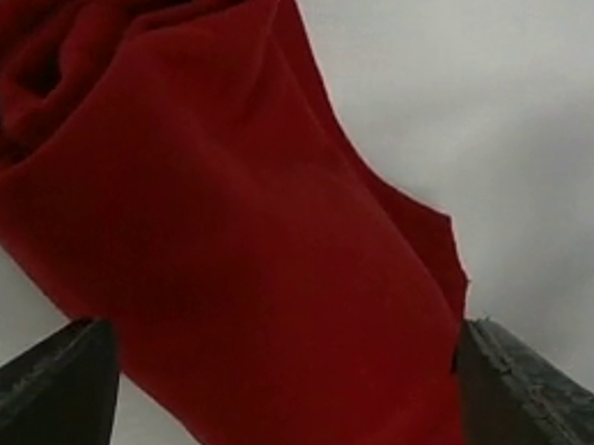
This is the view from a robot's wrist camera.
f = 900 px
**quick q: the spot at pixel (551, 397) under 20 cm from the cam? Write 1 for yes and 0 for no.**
1

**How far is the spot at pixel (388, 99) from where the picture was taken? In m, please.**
0.283 m

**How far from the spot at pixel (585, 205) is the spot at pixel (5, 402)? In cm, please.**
29.8 cm

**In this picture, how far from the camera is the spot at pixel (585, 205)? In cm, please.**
36.0 cm

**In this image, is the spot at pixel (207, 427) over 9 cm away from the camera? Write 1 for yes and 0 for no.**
1

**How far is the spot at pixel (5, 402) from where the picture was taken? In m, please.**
0.104 m

